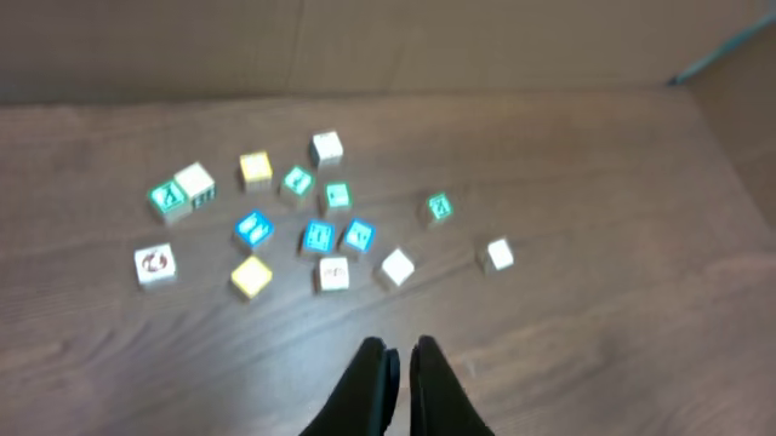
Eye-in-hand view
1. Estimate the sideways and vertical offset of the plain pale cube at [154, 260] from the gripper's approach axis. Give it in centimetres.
22.3 to the left, 12.7 down
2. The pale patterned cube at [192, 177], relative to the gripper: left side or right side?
left
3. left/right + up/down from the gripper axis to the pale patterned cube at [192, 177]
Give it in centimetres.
20.8 to the left, 7.0 down
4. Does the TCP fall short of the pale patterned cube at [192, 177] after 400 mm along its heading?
nope
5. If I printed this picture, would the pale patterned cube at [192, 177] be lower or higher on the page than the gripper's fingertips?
higher
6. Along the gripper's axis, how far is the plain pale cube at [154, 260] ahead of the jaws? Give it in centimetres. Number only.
24.6
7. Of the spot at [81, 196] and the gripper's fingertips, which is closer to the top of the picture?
the spot at [81, 196]
